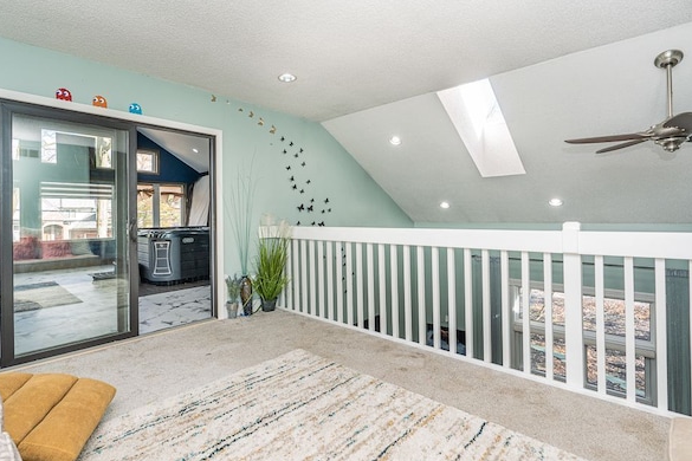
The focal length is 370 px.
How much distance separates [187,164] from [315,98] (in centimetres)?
452

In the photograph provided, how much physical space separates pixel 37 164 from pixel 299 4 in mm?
2263

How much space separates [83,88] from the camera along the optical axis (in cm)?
284

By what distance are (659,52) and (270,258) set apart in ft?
12.0

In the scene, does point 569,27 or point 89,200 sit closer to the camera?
point 569,27

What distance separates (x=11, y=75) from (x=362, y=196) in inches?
159

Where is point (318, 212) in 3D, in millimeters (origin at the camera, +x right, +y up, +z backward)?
(-360, 242, -4879)

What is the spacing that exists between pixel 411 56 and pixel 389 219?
343cm

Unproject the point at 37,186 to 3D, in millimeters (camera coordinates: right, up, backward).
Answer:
(-2299, 331, -2713)

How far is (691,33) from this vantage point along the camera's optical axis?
2568 millimetres

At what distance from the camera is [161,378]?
236 centimetres

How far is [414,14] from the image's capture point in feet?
7.56

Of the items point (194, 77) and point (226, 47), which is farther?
point (194, 77)

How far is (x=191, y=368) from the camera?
252 centimetres

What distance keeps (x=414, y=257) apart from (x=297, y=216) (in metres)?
2.34

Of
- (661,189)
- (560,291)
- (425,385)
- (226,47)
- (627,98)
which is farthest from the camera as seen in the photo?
(560,291)

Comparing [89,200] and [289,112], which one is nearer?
[89,200]

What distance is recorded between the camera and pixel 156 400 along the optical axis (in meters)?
2.08

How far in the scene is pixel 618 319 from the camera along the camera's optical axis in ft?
19.0

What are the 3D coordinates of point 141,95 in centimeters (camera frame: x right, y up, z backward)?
(-177, 117, -316)

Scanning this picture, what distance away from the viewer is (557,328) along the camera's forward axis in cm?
594

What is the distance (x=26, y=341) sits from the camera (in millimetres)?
2699

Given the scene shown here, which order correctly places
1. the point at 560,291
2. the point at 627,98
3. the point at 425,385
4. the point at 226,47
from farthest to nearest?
the point at 560,291, the point at 627,98, the point at 226,47, the point at 425,385
